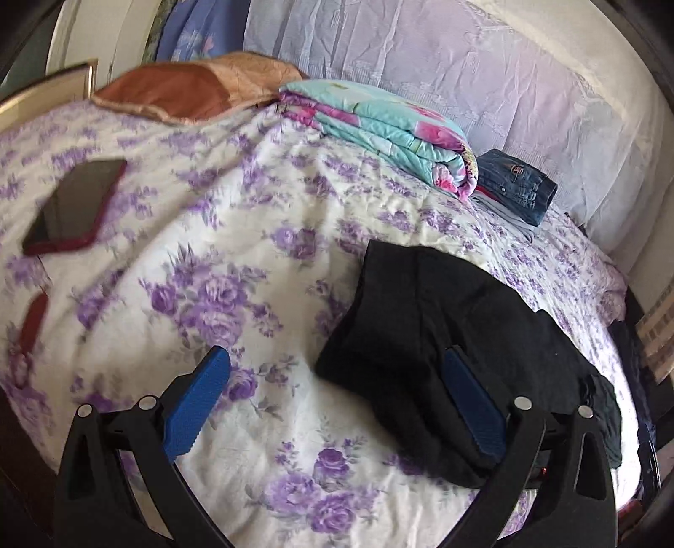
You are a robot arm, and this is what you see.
Q1. I'd like to know the distance between the spot at (243, 445) and the spot at (496, 190). Use inches. Round it. Just the number.
A1. 28

Q2. Is the spot at (265, 480) located more distant from the camera compared to the spot at (318, 197)? (Y/N)
A2. N

Q3. Which one is farther, camera-wise: the spot at (243, 445) or the spot at (496, 190)?
A3. spot at (496, 190)

Q4. whats closer to the camera the spot at (477, 423) or the spot at (444, 265)
A4. spot at (477, 423)

